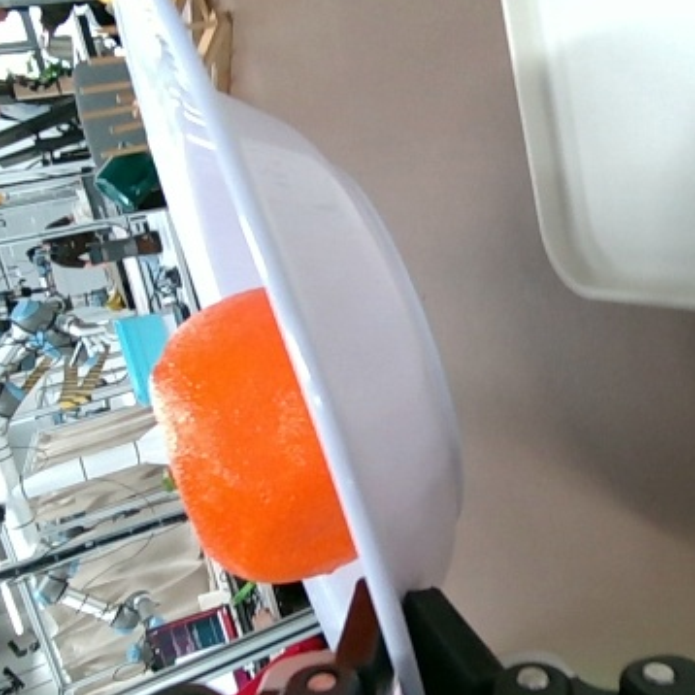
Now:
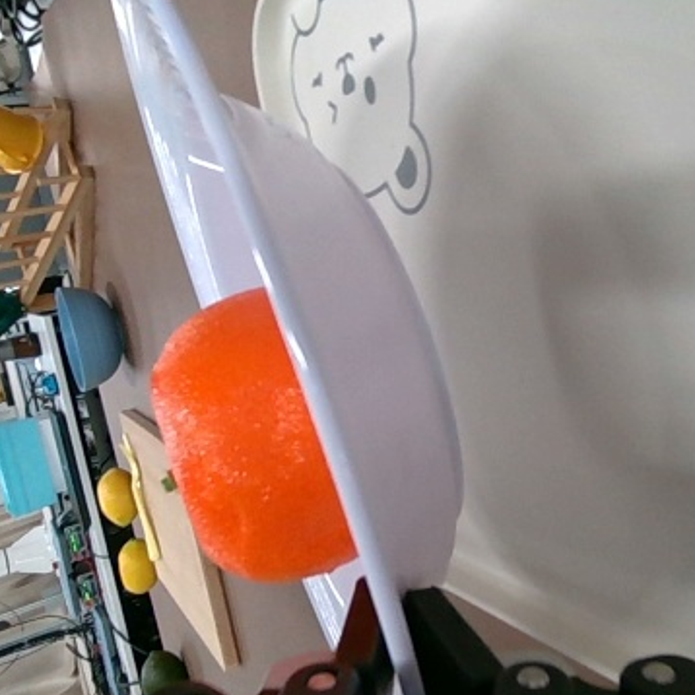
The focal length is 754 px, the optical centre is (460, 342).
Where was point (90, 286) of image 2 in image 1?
hidden
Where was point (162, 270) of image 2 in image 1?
[312, 96]
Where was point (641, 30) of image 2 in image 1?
out of view
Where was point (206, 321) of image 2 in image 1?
moved
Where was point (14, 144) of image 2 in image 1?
out of view
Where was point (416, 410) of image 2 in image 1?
moved
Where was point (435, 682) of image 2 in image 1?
on the gripper
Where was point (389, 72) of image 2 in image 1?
out of view
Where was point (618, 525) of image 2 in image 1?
out of view
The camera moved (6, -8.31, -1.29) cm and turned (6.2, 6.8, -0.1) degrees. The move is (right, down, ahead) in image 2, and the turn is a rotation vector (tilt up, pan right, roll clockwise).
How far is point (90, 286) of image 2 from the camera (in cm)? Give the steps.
Match in image 1: hidden, so can't triangulate
Depth ≈ 106.0 cm
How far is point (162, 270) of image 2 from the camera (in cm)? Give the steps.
Match in image 1: (312, 96)
Lens distortion: small
With the camera's turn undone = (312, 96) rotated by (-6.2, -6.8, 0.1) degrees = (223, 177)
Shift in y = 177 − 270 = -93 px
Pixels from centre = 177 − 342 = -165 px
Depth = (focal length × move down − pixels from centre × move ahead) / shift = (754 × (-8.31) − (-165) × (-1.29)) / (-93) = (-6265.74 − 212.85) / (-93) = -6478.59 / (-93) = 69.7 cm
